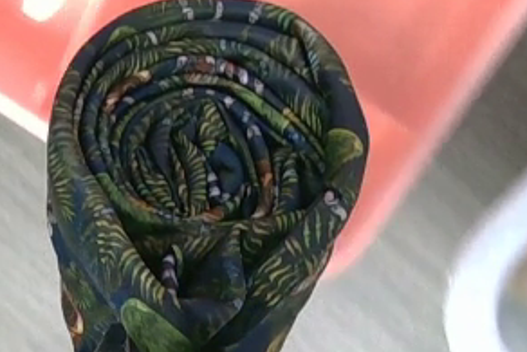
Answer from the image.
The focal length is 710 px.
[INFO] width (the fabric @ [208, 145]): 6.0 cm
[INFO] lens-to-fabric @ [208, 145] distance: 14.8 cm
